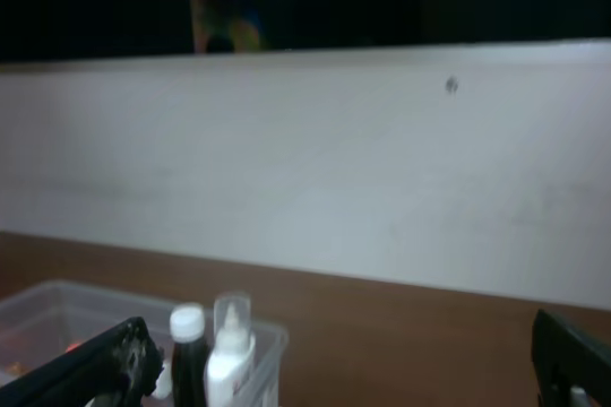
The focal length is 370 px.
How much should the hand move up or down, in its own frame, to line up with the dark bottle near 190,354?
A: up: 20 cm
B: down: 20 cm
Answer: B
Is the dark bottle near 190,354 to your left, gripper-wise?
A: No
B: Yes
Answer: B
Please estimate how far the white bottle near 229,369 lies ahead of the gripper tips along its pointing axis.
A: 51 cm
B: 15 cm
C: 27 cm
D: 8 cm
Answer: B
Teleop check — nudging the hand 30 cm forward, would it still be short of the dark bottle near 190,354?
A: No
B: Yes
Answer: A
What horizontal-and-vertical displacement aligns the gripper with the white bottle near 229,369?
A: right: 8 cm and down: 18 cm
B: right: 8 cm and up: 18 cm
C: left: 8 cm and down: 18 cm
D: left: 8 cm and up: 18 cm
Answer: C
